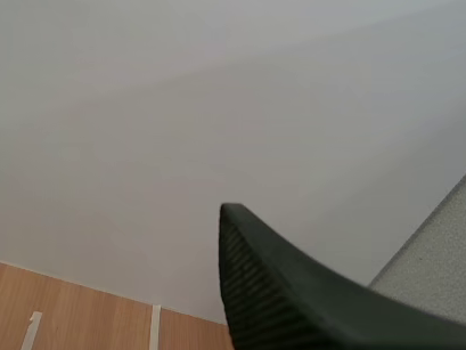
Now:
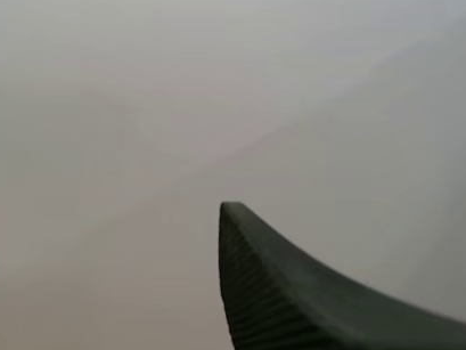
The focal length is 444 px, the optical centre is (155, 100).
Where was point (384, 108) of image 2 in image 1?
[359, 77]
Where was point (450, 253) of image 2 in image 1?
[356, 221]
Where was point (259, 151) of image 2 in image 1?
[218, 81]
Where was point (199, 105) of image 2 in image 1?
[172, 15]
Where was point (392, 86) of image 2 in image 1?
[377, 57]
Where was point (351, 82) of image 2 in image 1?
[339, 41]
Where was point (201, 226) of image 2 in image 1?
[134, 137]
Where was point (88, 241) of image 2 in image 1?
[13, 120]
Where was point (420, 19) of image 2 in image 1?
out of view
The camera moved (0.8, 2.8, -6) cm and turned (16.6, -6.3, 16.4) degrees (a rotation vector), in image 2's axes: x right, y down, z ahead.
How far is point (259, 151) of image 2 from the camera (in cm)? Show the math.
In image 1: (218, 81)
Lens distortion: small
Without the rotation = (218, 81) rotated by (-16.6, 6.3, -16.4) degrees = (281, 186)
Shift in y = 186 - 151 = 35 px
Pixels from centre = 186 - 100 = 86 px
Depth = (focal length * move down - pixels from centre * move ahead) / shift = (444 * 2.8 - 86 * (-6)) / 35 = (1243.2 - (-516)) / 35 = 1759.2 / 35 = 50.3 cm
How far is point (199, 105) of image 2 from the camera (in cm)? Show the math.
In image 1: (172, 15)
Lens distortion: small
Without the rotation = (172, 15) rotated by (-16.6, 6.3, -16.4) degrees = (214, 135)
Shift in y = 135 - 105 = 30 px
Pixels from centre = 135 - 100 = 35 px
Depth = (focal length * move down - pixels from centre * move ahead) / shift = (444 * 2.8 - 35 * (-6)) / 30 = (1243.2 - (-210)) / 30 = 1453.2 / 30 = 48.4 cm
